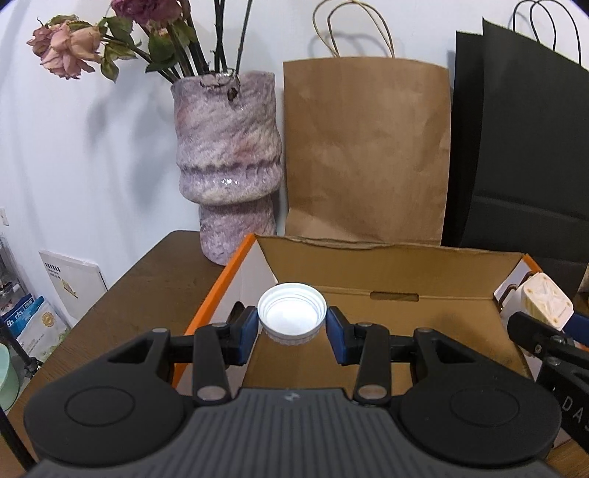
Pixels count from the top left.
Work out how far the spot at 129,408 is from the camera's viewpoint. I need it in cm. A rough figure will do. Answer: The spot at 129,408 sits about 5 cm away.
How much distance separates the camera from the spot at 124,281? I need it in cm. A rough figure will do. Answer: Around 33 cm.
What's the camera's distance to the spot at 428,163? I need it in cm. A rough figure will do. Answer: It's about 28 cm away.
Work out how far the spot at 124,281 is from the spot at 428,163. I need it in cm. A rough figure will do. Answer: Roughly 42 cm.
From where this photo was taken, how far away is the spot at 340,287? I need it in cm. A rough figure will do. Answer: Approximately 31 cm.
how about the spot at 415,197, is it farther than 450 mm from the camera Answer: no
